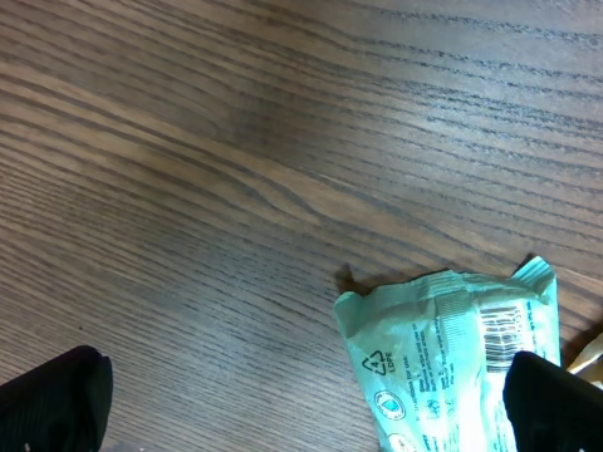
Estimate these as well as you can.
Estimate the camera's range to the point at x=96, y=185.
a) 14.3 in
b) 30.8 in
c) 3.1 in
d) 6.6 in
d
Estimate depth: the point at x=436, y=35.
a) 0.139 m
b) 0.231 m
a
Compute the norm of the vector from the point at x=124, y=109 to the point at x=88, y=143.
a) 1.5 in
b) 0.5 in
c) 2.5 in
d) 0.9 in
d
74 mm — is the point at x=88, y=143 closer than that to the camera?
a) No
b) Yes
a
